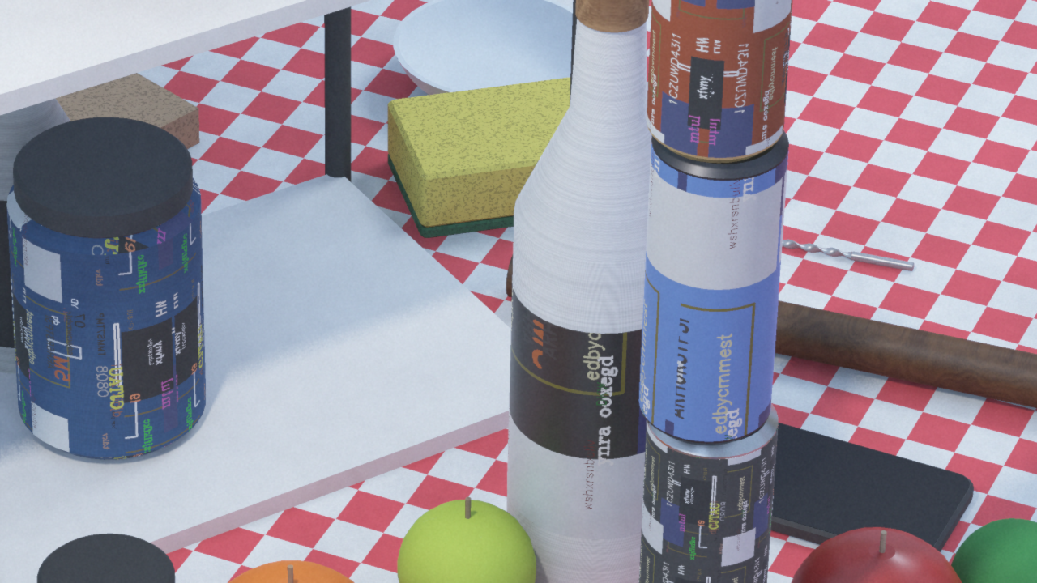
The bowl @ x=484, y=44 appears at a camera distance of 2.3 m.
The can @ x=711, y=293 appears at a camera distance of 1.7 m.
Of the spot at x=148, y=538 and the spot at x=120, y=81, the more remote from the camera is the spot at x=120, y=81.
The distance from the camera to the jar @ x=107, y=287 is 1.9 m.
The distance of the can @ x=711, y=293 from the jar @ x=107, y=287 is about 0.3 m.
